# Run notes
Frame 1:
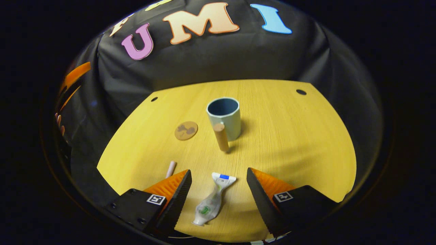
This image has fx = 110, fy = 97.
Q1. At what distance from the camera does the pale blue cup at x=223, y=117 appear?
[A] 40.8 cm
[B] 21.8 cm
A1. [B]

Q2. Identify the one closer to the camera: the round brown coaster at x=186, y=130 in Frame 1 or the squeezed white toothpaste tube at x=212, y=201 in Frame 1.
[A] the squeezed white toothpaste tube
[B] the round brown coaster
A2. [A]

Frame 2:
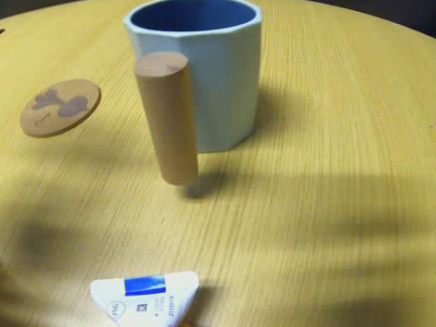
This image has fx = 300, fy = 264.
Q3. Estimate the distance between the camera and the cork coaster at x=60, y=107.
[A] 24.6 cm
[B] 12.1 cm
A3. [A]

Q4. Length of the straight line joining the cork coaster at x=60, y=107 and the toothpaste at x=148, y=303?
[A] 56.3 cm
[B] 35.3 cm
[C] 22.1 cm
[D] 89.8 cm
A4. [C]

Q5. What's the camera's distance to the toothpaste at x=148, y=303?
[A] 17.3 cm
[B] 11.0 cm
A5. [B]

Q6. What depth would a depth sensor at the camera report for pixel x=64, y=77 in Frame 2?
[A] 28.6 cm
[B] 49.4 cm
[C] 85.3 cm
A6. [A]

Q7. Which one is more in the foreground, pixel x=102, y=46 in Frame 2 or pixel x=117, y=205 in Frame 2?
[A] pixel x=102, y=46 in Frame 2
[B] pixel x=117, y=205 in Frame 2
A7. [B]

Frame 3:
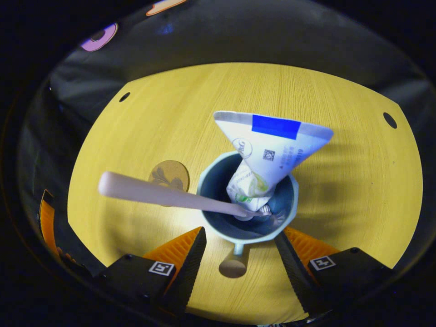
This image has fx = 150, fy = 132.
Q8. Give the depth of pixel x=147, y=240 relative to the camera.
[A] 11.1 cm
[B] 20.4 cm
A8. [B]

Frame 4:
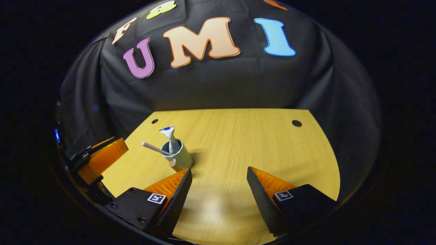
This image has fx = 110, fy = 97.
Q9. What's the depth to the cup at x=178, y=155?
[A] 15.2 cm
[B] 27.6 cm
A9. [B]

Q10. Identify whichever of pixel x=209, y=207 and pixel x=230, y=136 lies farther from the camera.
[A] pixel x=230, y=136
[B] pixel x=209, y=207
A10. [A]

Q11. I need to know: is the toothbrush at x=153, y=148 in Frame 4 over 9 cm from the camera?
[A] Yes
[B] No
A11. [A]

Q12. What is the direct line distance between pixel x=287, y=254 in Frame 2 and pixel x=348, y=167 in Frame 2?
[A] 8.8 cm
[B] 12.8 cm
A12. [A]

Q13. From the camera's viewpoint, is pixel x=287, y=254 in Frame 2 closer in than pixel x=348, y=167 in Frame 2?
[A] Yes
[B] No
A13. [A]

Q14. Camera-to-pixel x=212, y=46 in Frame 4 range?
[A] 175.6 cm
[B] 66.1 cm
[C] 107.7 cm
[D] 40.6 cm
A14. [D]

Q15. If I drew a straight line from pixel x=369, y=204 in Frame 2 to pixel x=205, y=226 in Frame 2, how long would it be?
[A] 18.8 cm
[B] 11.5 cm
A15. [B]

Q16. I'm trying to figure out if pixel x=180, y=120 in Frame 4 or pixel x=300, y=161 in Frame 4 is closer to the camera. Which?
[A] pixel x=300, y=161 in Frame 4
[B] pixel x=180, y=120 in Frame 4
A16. [A]

